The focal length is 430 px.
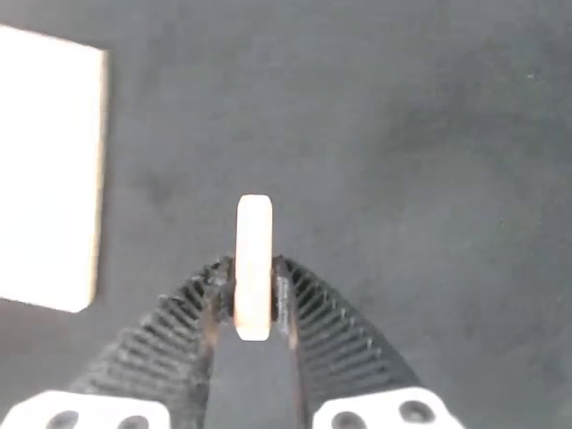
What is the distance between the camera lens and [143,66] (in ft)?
0.57

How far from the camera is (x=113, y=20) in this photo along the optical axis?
166mm

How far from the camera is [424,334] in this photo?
0.22 metres

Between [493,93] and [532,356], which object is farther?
[532,356]

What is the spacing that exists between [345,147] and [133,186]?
9.6 cm

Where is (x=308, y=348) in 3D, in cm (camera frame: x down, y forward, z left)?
(2.9, 9.3, -0.5)

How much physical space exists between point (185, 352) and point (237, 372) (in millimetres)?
152

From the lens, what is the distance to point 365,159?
187 millimetres

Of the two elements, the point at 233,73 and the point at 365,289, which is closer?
the point at 233,73

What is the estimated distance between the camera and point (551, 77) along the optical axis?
0.572ft

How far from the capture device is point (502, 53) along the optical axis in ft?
0.56

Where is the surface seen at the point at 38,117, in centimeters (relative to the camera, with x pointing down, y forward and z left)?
(-4.0, 17.8, 10.3)

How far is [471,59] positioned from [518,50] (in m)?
0.02

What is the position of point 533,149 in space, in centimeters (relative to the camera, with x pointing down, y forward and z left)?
(-2.8, 18.6, -10.5)

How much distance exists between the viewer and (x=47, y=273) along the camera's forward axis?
202mm

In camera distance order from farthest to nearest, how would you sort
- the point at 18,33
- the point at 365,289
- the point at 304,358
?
the point at 365,289 > the point at 18,33 > the point at 304,358

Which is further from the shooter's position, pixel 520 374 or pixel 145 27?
pixel 520 374

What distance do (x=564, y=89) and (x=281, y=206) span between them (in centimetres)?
12.6

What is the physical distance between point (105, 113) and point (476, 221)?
17.0 centimetres

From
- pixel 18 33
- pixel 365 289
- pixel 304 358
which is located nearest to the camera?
pixel 304 358

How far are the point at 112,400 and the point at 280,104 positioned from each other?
13.2 centimetres

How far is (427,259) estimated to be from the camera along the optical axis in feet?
0.67

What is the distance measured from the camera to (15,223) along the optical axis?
0.633 feet
